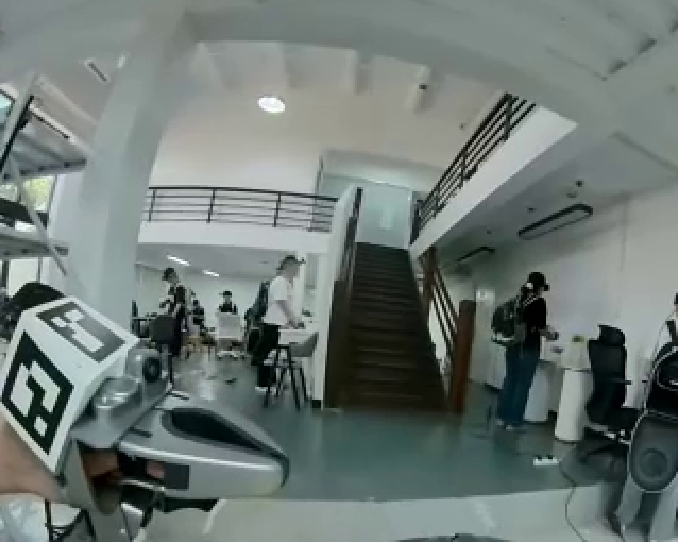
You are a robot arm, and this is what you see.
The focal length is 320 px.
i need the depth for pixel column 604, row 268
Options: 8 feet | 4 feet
8 feet
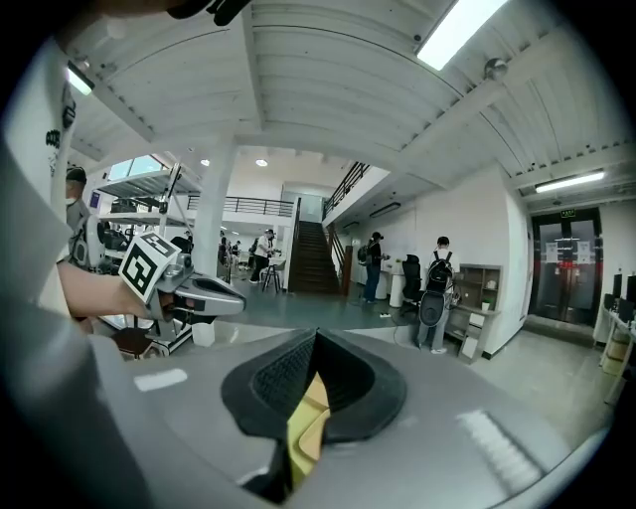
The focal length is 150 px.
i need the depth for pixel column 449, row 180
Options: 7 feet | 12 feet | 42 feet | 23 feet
7 feet
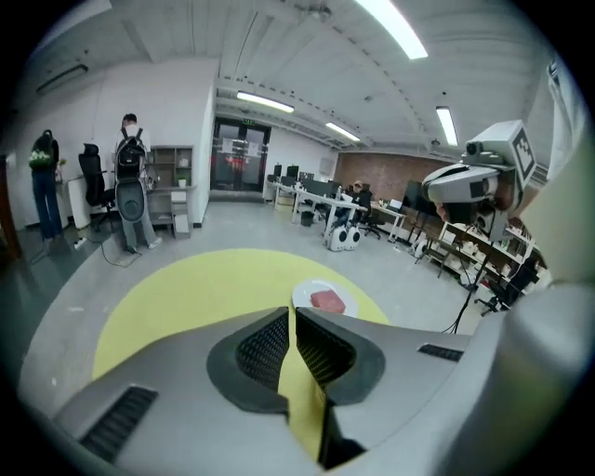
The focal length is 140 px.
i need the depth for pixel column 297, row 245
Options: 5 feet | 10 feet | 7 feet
7 feet
